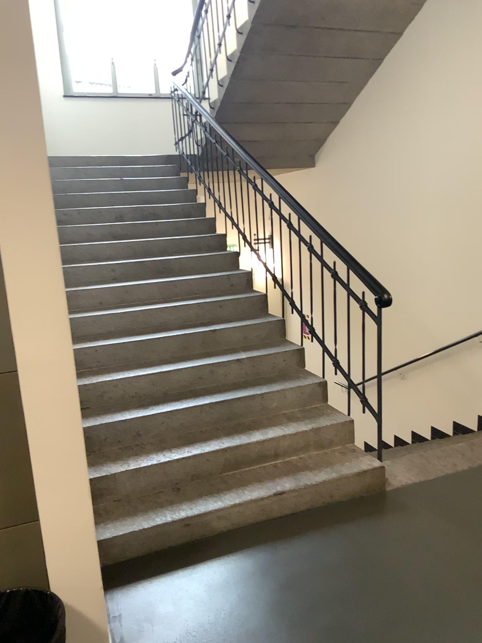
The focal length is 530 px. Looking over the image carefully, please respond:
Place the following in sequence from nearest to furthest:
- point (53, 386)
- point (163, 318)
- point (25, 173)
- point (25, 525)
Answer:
point (25, 173) → point (53, 386) → point (25, 525) → point (163, 318)

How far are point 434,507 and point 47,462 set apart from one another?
198 centimetres

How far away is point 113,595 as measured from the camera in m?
2.20

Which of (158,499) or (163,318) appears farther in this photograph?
(163,318)

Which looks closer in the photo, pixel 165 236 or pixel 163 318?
pixel 163 318

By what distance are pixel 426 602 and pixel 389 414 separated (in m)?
1.61

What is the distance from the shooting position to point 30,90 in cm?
147

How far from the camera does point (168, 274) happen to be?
4.35m

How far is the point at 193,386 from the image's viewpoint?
3330mm

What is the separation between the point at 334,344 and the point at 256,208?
5.15 ft

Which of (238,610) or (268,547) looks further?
(268,547)

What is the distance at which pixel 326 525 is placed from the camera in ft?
8.57

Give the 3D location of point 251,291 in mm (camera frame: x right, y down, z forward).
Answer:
(90, -187, 4328)

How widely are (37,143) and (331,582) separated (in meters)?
1.98

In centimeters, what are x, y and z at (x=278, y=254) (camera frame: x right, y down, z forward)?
(30, -46, 407)

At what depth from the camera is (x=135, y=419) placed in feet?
10.0

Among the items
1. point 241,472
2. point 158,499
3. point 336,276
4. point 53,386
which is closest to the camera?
point 53,386

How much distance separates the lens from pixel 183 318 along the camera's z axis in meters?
3.88

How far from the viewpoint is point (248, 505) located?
8.65 ft

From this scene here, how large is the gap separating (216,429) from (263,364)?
26.6 inches

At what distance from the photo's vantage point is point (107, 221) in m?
4.88

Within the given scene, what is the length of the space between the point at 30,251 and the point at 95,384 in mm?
1838

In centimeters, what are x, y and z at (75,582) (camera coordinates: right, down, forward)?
(-54, 88, 174)
